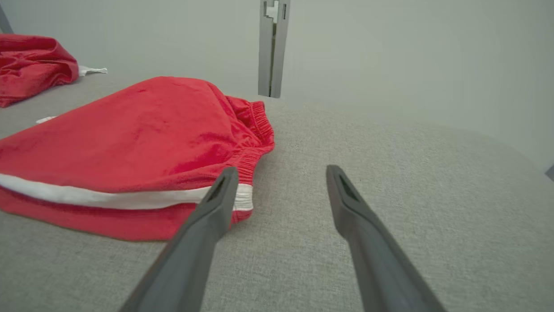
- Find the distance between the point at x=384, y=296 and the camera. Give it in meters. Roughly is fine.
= 0.06
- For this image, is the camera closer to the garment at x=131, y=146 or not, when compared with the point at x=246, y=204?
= No.
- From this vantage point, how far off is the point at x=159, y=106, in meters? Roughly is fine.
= 0.24
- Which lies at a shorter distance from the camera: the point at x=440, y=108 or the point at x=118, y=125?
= point at x=118, y=125
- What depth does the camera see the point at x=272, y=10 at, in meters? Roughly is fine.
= 0.59
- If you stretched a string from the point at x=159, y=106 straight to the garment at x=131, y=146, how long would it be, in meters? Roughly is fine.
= 0.05
